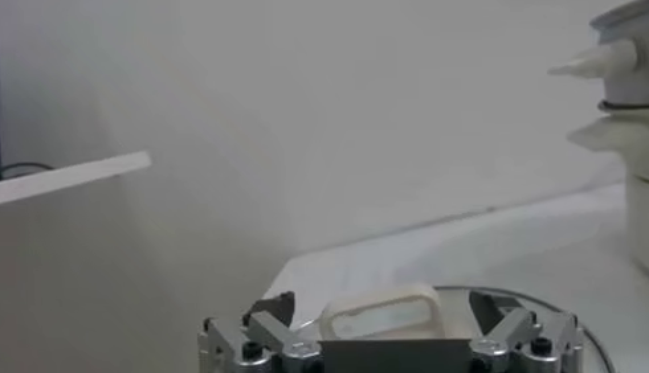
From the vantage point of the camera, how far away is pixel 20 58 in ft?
2.406

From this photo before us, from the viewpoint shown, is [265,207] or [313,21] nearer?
[313,21]

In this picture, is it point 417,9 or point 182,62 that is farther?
point 182,62

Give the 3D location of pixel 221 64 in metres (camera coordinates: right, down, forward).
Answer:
(-0.155, -0.186, 0.681)

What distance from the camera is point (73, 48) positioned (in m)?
0.715

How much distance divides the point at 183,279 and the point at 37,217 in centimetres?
27.4

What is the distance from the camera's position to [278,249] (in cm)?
72.2

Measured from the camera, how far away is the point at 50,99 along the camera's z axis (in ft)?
2.424

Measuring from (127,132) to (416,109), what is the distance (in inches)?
18.16

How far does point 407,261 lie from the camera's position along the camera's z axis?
21.34 inches

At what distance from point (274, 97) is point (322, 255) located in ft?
0.831

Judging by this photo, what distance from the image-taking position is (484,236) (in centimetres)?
55.0

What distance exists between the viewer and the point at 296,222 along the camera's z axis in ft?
2.324

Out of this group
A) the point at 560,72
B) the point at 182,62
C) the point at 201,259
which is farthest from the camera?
the point at 201,259

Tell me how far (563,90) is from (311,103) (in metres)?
0.371

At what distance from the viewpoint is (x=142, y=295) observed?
0.780 metres

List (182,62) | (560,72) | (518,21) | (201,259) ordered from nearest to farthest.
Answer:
(560,72) → (518,21) → (182,62) → (201,259)

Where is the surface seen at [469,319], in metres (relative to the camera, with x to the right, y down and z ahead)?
(0.126, 0.116, 0.366)

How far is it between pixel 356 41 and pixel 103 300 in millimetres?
622

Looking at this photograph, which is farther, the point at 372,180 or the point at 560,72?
the point at 372,180

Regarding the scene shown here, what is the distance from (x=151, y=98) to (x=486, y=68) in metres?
0.516

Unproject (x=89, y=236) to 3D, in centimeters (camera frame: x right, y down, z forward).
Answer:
(-40.1, 8.5, 77.5)

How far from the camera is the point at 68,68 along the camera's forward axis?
72.3cm
